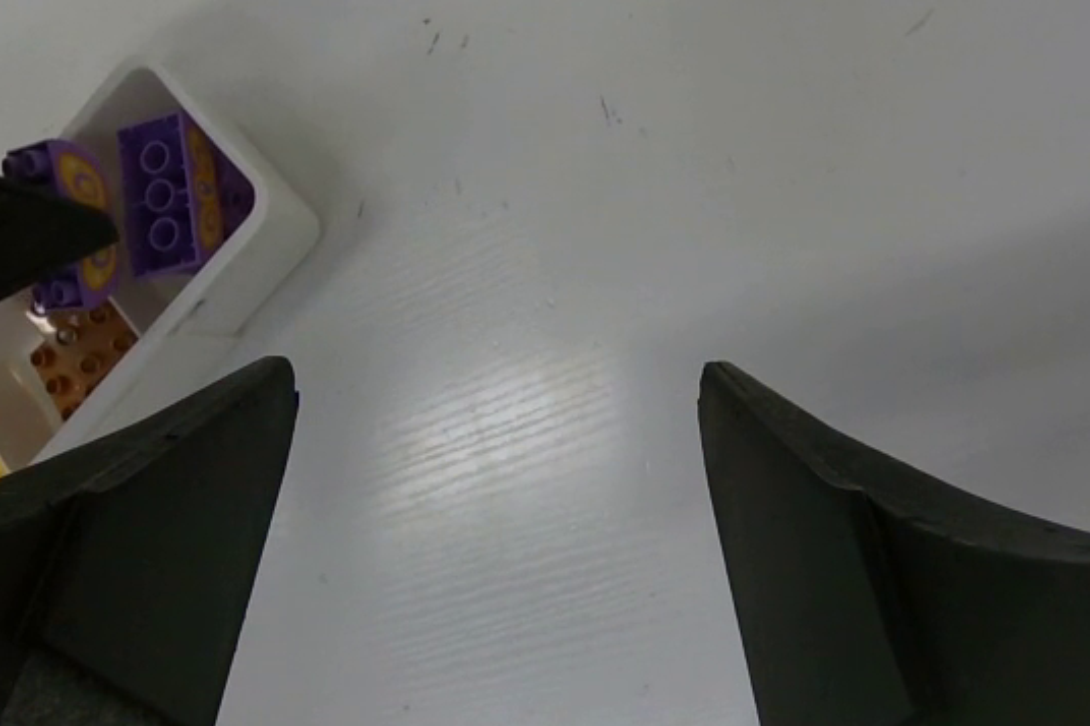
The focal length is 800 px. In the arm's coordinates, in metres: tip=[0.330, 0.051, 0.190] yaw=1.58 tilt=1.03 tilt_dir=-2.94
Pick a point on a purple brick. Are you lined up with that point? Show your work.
Purple brick: pixel (169, 155)
Going straight down, the gripper lands at: (645, 383)
Offset right in the image ~ -0.177 m
Offset up in the image ~ 0.089 m
Image right, in the arm's axes = (cos(yaw), sin(yaw)) = (cos(1.58), sin(1.58)) = (-0.009, 1.000)
Image up, in the arm's axes = (-sin(yaw), cos(yaw)) = (-1.000, -0.009)
Move = offset right * image right + offset up * image up = -0.177 * (-0.009, 1.000) + 0.089 * (-1.000, -0.009) = (-0.087, -0.178) m
New position = tip + move = (0.330, 0.051) + (-0.087, -0.178) = (0.243, -0.127) m
Distance to move = sqrt((-0.087)**2 + (-0.178)**2) = 0.198 m
Lined up (within 0.02 m)? 0.198 >= 0.02, so no
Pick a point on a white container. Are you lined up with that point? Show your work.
White container: pixel (188, 318)
Going straight down, the gripper lands at: (645, 383)
Offset right in the image ~ -0.162 m
Offset up in the image ~ 0.023 m
Image right, in the arm's axes = (cos(yaw), sin(yaw)) = (cos(1.58), sin(1.58)) = (-0.009, 1.000)
Image up, in the arm's axes = (-sin(yaw), cos(yaw)) = (-1.000, -0.009)
Move = offset right * image right + offset up * image up = -0.162 * (-0.009, 1.000) + 0.023 * (-1.000, -0.009) = (-0.022, -0.162) m
New position = tip + move = (0.330, 0.051) + (-0.022, -0.162) = (0.308, -0.111) m
Distance to move = sqrt((-0.022)**2 + (-0.162)**2) = 0.163 m
Lined up (within 0.02 m)? 0.163 >= 0.02, so no
